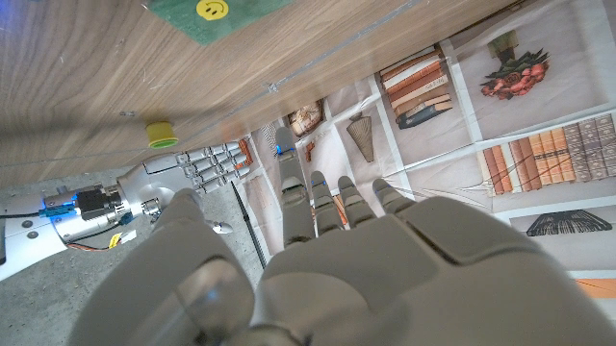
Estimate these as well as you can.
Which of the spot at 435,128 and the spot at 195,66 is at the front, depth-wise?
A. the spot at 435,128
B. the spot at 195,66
B
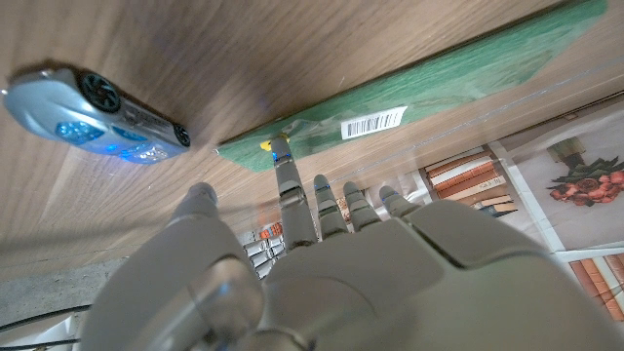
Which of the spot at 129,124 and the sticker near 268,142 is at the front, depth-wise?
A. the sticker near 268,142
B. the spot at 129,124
B
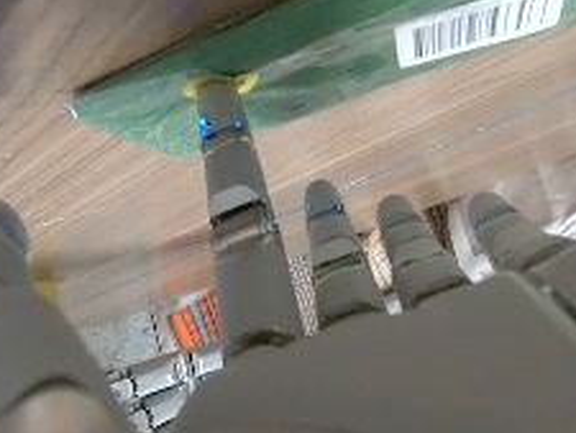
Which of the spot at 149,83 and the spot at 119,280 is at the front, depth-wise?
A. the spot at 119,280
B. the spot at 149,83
B
